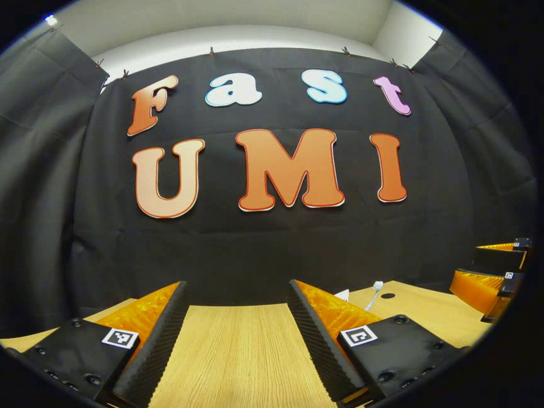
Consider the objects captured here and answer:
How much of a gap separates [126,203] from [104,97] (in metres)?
0.76

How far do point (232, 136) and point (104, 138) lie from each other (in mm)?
670

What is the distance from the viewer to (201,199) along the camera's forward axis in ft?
2.54

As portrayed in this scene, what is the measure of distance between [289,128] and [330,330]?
86.2cm

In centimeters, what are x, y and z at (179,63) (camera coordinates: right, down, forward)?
(-50.4, -98.6, 84.2)

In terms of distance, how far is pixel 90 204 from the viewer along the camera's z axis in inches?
25.21

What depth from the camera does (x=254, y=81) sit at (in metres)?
0.83

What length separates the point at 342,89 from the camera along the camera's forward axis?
33.05 inches

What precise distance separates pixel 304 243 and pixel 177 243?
51.5 centimetres

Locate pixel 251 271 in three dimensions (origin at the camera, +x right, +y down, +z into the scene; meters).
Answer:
(-0.073, 0.301, 0.747)

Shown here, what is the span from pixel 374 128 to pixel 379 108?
0.458 ft

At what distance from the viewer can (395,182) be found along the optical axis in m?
0.71

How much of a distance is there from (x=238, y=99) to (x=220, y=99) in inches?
3.48

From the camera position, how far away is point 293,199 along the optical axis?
0.78 m

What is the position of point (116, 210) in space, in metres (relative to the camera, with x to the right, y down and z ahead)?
(-0.711, 0.036, 0.730)

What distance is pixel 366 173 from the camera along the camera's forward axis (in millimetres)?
777

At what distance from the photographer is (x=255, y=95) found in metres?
0.81

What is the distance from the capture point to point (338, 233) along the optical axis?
76.9 centimetres
